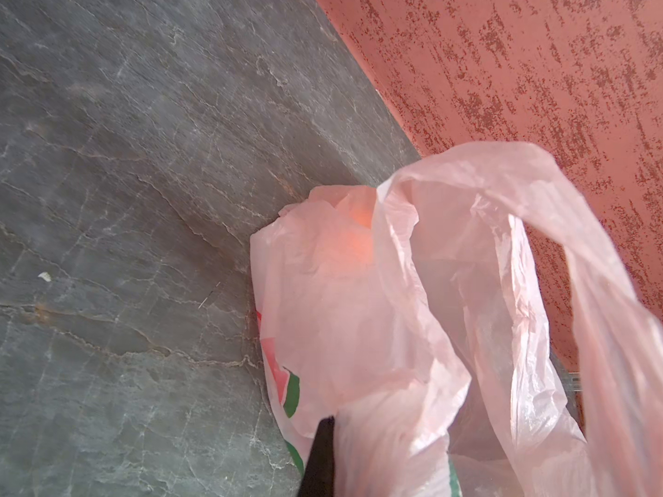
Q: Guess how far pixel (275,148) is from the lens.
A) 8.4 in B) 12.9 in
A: B
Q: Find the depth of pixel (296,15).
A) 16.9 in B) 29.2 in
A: A
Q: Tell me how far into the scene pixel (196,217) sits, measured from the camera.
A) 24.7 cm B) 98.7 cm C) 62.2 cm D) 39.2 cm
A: A
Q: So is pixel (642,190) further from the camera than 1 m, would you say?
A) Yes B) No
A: B
